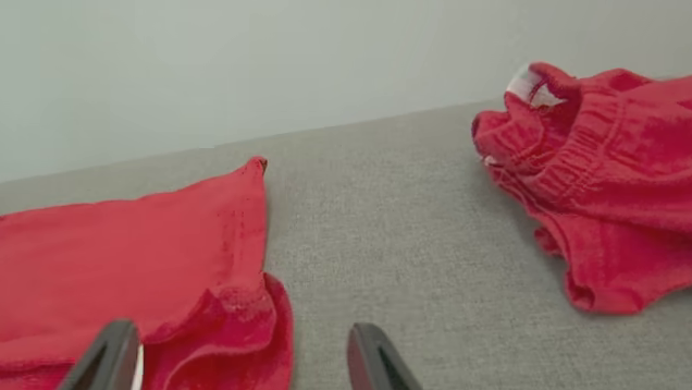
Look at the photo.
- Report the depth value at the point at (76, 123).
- 689 millimetres
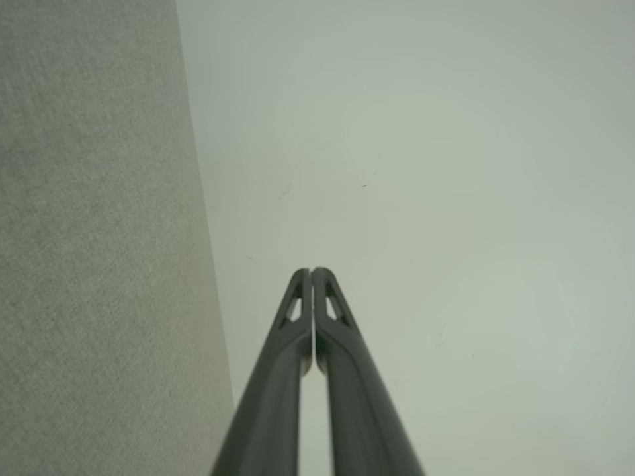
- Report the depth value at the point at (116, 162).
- 197 millimetres
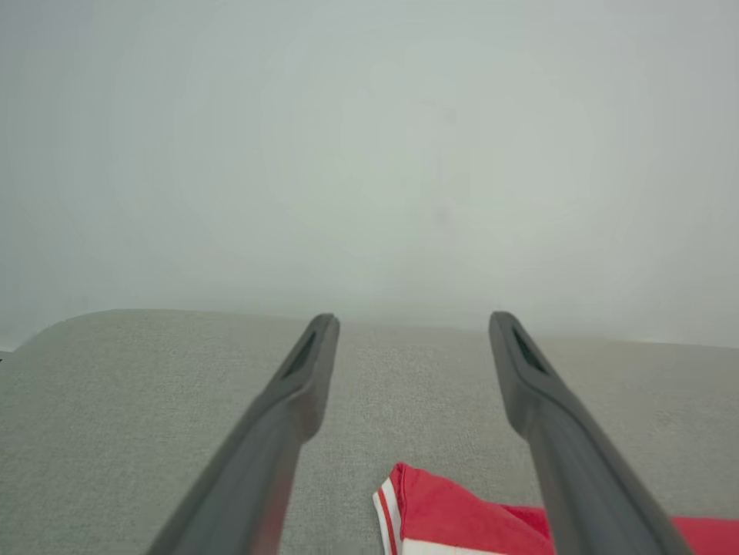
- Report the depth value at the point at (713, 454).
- 315 millimetres
